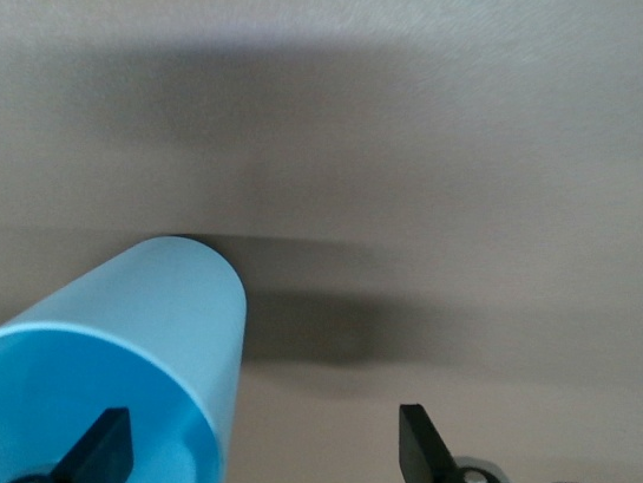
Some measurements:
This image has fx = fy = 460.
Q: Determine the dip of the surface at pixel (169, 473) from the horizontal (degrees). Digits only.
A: 86
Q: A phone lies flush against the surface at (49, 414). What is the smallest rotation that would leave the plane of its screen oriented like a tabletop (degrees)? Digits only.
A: 86
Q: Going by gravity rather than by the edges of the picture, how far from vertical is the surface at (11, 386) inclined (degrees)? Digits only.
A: 0
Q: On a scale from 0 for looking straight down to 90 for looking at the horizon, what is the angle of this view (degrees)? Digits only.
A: 22
